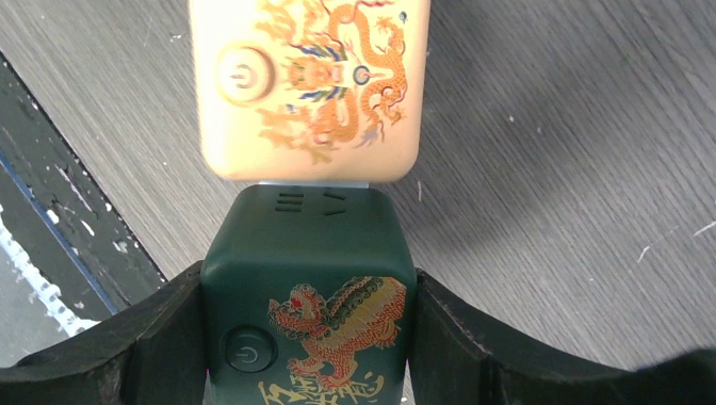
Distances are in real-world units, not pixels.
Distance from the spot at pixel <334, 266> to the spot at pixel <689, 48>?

around 6 inches

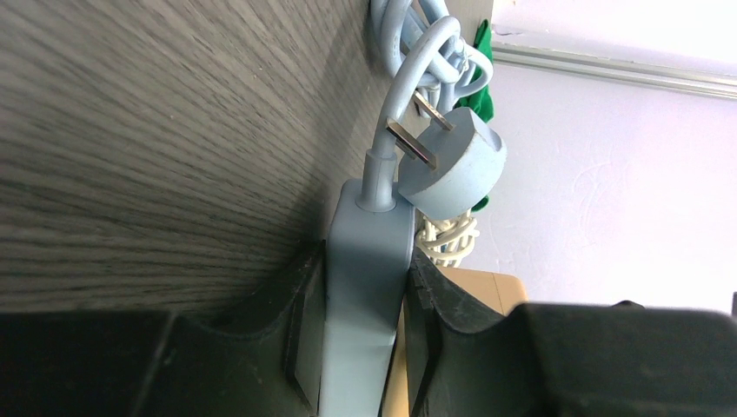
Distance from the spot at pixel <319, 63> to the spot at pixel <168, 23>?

around 2 inches

